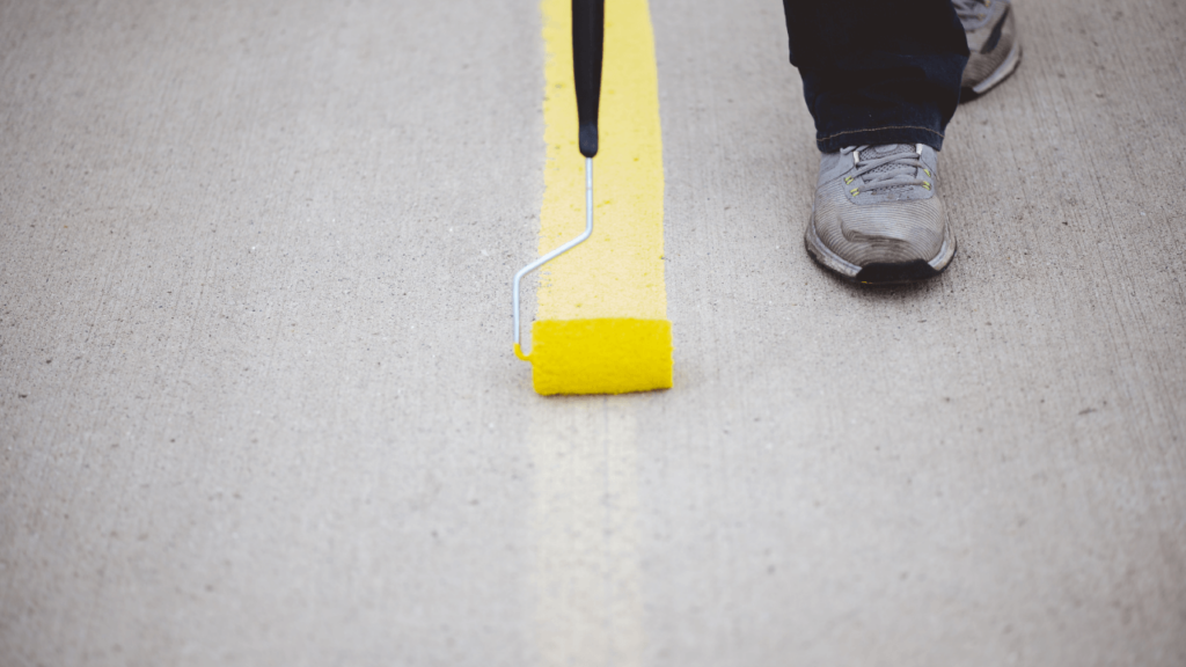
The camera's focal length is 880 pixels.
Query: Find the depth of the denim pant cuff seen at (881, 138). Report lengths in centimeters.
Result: 71.4 cm
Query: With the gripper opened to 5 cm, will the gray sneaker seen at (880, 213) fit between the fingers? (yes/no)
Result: no
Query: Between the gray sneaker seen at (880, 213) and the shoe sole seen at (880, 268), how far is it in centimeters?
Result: 4.3 cm
